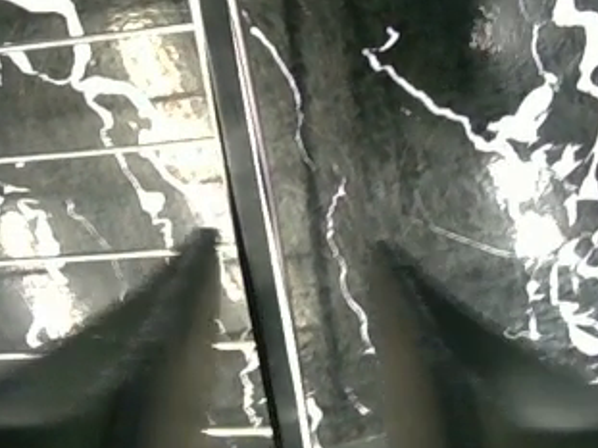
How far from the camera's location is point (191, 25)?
0.674ft

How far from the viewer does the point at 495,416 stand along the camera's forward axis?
2.56 inches

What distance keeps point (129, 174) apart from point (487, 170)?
105 millimetres

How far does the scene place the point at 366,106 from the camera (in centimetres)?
20.9

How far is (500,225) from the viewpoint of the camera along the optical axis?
0.217 metres

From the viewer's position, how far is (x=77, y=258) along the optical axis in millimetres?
242

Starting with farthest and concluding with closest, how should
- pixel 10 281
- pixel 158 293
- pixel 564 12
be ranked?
pixel 10 281, pixel 564 12, pixel 158 293

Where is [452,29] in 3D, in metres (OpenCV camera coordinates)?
(0.041, -0.052, 0.197)

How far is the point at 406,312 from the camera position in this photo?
0.342 ft

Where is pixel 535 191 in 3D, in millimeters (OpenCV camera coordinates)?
(66, -9, 211)

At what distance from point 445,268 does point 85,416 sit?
169mm

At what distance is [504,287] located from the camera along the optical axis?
0.738ft

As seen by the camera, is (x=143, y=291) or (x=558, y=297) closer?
(x=143, y=291)

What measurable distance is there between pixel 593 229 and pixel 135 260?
0.451 feet

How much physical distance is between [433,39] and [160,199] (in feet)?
0.307

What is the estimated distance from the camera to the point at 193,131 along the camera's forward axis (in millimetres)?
219

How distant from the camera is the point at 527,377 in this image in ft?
0.269

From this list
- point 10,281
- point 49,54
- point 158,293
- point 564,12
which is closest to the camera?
point 158,293

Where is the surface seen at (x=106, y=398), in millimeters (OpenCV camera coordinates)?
(-19, 17, 75)

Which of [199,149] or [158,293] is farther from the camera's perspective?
[199,149]

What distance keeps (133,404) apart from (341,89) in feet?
0.463

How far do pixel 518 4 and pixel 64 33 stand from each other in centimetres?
12.6

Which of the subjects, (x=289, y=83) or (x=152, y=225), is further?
(x=152, y=225)
